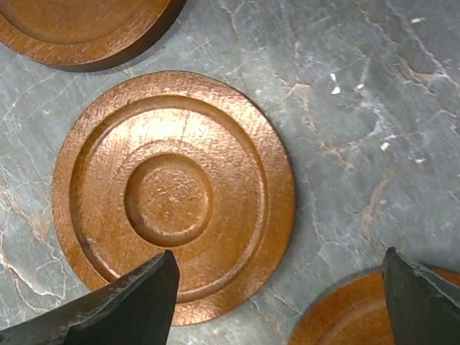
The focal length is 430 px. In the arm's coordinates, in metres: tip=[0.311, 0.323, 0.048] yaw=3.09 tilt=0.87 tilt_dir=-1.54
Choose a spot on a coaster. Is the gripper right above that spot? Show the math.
Coaster: at (173, 181)
Where the gripper would land: (287, 251)
Gap right in the image ≈ -0.050 m
Gap up in the image ≈ 0.030 m
Image right, in the arm's axes = (cos(yaw), sin(yaw)) = (cos(3.09), sin(3.09)) = (-0.999, 0.052)
Image up, in the arm's axes = (-sin(yaw), cos(yaw)) = (-0.052, -0.999)
Move = gap right × image right + gap up × image up = -0.050 × (-0.999, 0.052) + 0.030 × (-0.052, -0.999) = (0.048, -0.033) m
New position = tip + move = (0.311, 0.323) + (0.048, -0.033) = (0.359, 0.290) m
Length of the move = √(0.048² + (-0.033)²) = 0.058 m
Lined up (within 0.02 m)? 0.058 ≥ 0.02, so no
